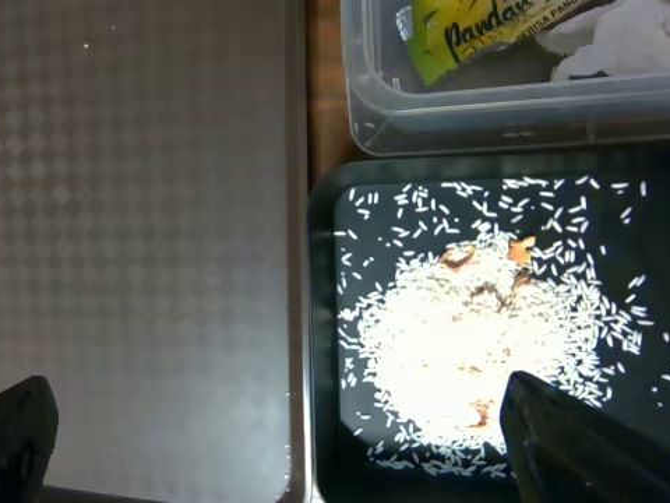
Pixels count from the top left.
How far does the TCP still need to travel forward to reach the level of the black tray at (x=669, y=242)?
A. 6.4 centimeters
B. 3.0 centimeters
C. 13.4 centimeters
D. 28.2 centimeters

C

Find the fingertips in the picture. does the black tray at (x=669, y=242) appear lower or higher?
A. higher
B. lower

A

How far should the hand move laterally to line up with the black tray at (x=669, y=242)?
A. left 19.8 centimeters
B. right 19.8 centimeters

B

